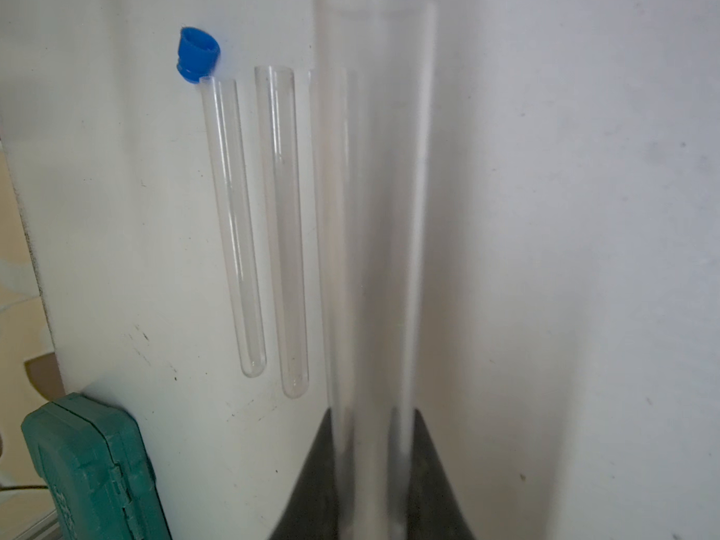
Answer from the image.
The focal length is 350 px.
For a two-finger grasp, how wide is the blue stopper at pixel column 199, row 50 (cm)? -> Roughly 1.8 cm.
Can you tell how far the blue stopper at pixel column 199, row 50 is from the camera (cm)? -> Close to 16.1 cm.
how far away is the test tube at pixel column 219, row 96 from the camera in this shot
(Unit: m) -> 0.174 m or so.
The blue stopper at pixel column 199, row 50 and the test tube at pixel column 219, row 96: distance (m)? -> Looks like 0.020 m.
